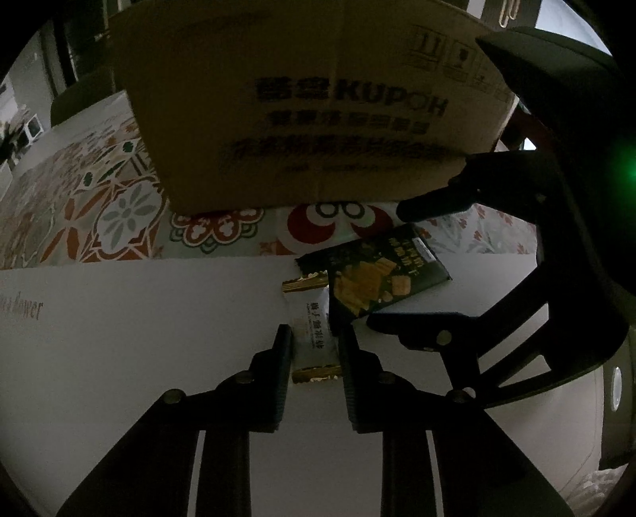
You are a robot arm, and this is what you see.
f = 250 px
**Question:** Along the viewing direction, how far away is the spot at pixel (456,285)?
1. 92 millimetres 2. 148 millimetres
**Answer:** 2.

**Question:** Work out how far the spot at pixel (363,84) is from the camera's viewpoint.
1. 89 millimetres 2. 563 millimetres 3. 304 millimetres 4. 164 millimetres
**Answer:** 1.

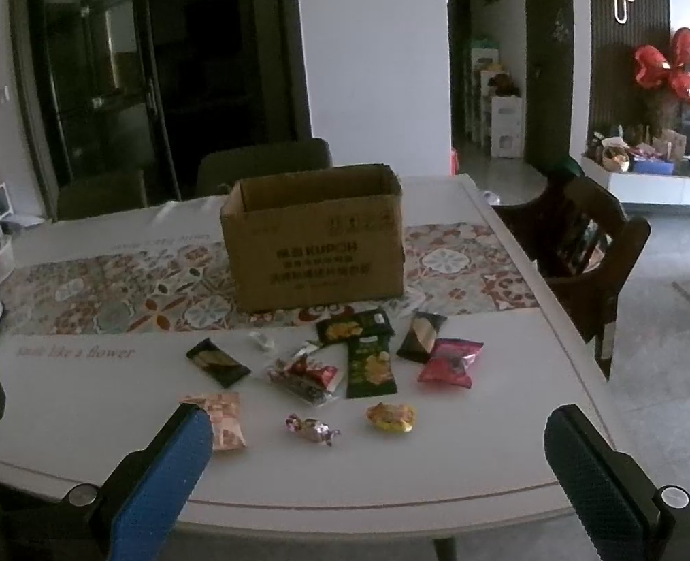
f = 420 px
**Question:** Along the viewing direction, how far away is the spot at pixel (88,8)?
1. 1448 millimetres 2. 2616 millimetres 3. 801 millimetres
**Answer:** 1.

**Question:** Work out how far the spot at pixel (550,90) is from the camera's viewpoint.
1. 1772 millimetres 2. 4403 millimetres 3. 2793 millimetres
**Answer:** 3.

